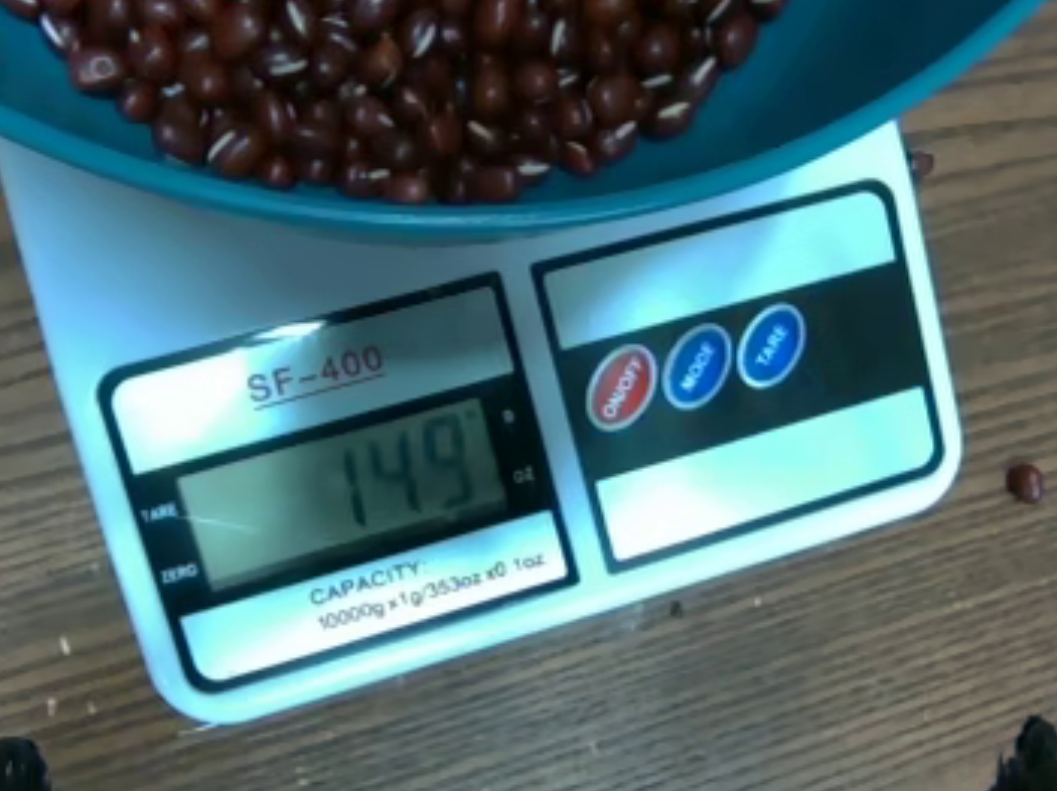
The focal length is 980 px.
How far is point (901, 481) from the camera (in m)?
0.18
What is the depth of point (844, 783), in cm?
19.4
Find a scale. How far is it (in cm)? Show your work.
Position in the image: (433, 448)
Endpoints: (76, 442), (915, 213)
Span in pixels = √((915 − 76)² + (442 − 213)²) = 870 px
Physical span ≈ 15.1 cm
Distance from the camera = focal length × physical span / span in pixels = 980 × 15.1 / 870 = 17.0 cm
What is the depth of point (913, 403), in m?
0.18
